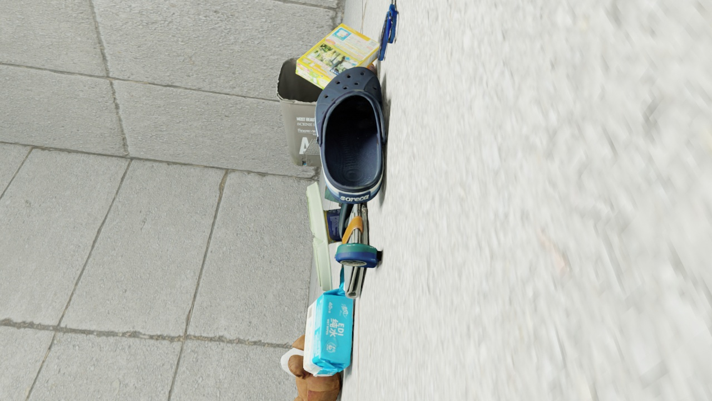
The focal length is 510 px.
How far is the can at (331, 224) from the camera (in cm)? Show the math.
Edges: (332, 209), (336, 242)
True size: about 6.9 cm
Apparent size = sqrt((336 - 332)^2 + (242 - 209)^2) = 33 px
Distance = focal length * true size / apparent size = 510 * 6.9 / 33 = 106.6 cm
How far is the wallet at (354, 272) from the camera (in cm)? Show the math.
Edges: (358, 204), (354, 299)
True size: about 15.3 cm
Apparent size = sqrt((358 - 354)^2 + (299 - 204)^2) = 95 px
Distance = focal length * true size / apparent size = 510 * 15.3 / 95 = 82.1 cm
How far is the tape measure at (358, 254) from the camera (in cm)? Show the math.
Edges: (336, 252), (381, 257)
True size: about 5.9 cm
Apparent size = sqrt((381 - 336)^2 + (257 - 252)^2) = 45 px
Distance = focal length * true size / apparent size = 510 * 5.9 / 45 = 66.9 cm
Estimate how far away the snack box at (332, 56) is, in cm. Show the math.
Edges: (308, 81), (365, 35)
True size: about 12.6 cm
Apparent size = sqrt((365 - 308)^2 + (81 - 35)^2) = 73 px
Distance = focal length * true size / apparent size = 510 * 12.6 / 73 = 88.0 cm
